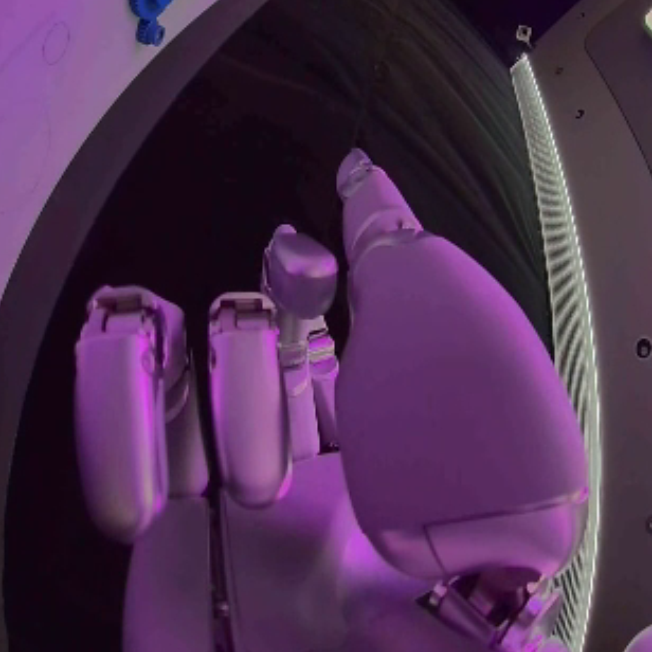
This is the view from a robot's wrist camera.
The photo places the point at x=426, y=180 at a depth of 0.944 metres.
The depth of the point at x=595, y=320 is 1.005 metres.
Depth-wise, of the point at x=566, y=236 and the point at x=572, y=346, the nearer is the point at x=572, y=346.
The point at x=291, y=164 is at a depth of 0.708 metres.
